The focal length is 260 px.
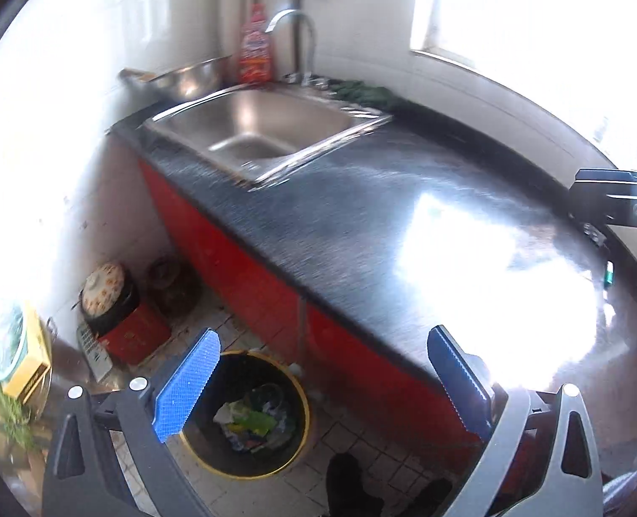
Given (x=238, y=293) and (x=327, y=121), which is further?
(x=238, y=293)

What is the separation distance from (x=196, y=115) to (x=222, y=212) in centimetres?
50.4

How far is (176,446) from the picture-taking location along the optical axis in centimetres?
65.7

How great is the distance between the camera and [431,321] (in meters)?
0.22

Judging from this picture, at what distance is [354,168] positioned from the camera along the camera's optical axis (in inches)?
14.30

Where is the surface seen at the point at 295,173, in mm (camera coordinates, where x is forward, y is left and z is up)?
(347, 33, 119)

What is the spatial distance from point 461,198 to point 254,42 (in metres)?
0.74

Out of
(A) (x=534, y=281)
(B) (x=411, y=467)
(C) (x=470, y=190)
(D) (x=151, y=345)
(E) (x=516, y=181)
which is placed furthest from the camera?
(D) (x=151, y=345)

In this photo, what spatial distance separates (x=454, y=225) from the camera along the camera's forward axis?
30.1 centimetres

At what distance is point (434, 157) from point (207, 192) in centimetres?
38.5

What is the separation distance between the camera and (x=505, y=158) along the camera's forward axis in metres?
0.44

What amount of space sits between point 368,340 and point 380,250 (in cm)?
9.9

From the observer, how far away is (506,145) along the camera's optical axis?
1.406 ft

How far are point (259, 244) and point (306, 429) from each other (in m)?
0.32

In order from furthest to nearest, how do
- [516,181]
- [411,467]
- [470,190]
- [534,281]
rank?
[411,467] → [516,181] → [470,190] → [534,281]

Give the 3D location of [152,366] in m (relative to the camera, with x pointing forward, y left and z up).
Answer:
(0.848, 0.694, -0.452)

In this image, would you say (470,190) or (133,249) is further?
(133,249)

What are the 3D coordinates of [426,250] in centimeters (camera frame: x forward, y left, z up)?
(27.1, -12.1, 0.9)

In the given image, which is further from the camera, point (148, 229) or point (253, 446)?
point (148, 229)

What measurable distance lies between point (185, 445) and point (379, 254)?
0.45 m

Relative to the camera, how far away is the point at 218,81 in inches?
23.11

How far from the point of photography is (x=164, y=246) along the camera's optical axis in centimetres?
98.7

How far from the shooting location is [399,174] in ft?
1.19
